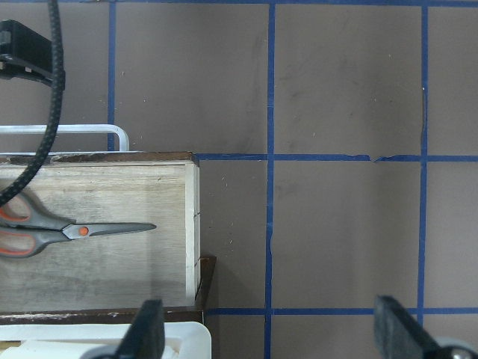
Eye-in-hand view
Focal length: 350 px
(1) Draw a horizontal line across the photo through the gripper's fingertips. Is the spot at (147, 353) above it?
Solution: No.
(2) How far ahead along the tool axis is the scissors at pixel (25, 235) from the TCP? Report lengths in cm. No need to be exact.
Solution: Still 24 cm.
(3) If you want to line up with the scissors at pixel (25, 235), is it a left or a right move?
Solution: From what I can see, left.
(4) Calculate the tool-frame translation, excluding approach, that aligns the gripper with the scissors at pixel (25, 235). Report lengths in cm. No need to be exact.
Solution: Shift 27 cm left and 3 cm down.
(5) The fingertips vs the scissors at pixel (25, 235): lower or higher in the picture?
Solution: In the picture, the fingertips appear lower than the scissors at pixel (25, 235).
